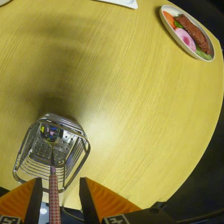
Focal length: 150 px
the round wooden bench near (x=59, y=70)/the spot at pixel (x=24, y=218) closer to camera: spot at pixel (x=24, y=218)
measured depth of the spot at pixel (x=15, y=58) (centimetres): 20.4
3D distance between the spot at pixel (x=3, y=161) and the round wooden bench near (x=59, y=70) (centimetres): 23.4
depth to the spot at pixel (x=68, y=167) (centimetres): 23.8
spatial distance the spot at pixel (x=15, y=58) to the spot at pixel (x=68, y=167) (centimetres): 25.2
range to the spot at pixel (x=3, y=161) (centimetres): 21.7
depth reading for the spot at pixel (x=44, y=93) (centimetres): 22.8
